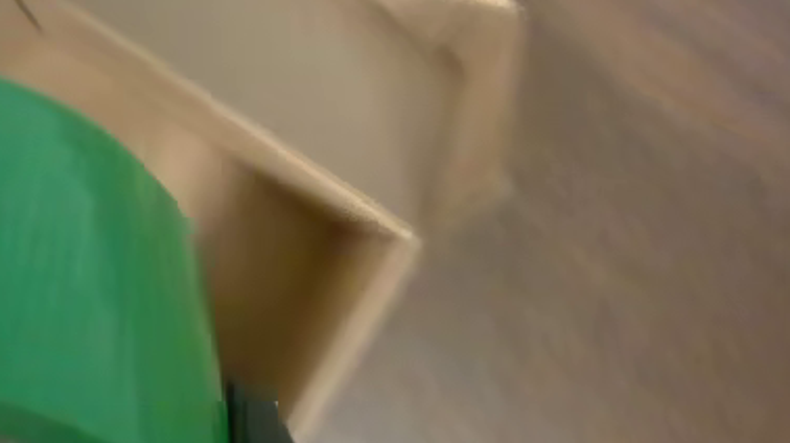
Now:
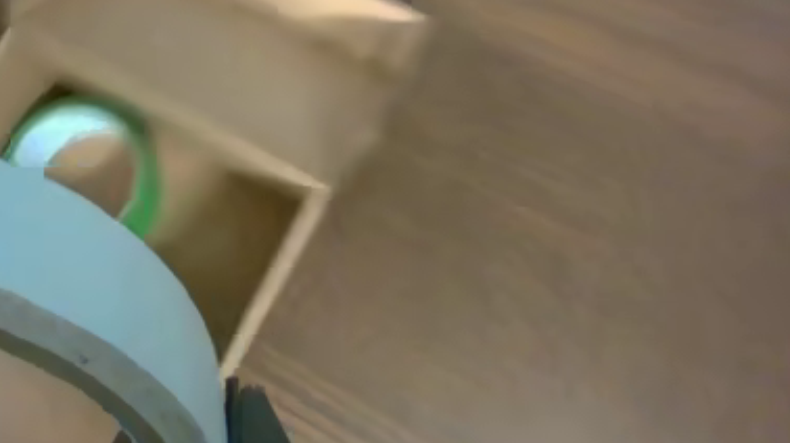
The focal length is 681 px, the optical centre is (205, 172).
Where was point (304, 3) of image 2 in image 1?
out of view
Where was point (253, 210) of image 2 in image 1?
[264, 211]
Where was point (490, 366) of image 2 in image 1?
[507, 417]
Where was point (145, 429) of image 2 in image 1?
on the gripper
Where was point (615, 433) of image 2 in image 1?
out of view
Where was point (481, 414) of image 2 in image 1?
out of view
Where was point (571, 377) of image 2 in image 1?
[588, 434]
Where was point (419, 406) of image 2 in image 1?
out of view
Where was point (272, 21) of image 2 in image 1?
out of view
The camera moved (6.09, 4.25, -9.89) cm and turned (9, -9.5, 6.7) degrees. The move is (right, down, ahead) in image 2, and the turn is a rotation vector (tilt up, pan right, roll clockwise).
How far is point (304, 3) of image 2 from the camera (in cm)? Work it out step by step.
In image 1: out of view, so can't triangulate
Depth by eye ≈ 41.4 cm
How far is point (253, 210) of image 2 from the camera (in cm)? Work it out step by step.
In image 1: (264, 211)
Lens distortion: small
Without the rotation = (264, 211) rotated by (-9, 9.5, -6.7) degrees = (394, 309)
Parallax in x = 394 - 253 = 141 px
Pixels from centre = 394 - 205 = 189 px
Depth = (focal length × move right - pixels from centre × move ahead) / parallax = (681 × 6.09 - 189 × (-9.89)) / 141 = (4147.29 - (-1869.21)) / 141 = 6016.5 / 141 = 42.7 cm
